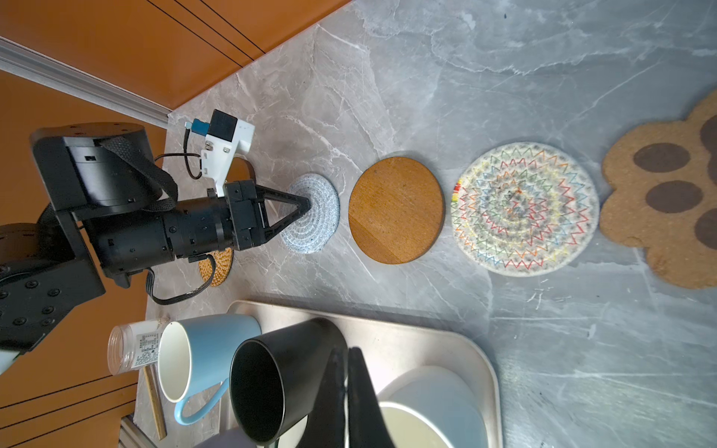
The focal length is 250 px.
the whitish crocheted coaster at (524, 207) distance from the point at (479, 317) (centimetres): 10
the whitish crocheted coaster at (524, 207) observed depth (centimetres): 21
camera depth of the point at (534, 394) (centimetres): 20
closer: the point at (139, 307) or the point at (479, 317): point at (479, 317)
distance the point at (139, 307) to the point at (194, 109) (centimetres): 48
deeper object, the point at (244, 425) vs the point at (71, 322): point at (71, 322)
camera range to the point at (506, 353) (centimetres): 21
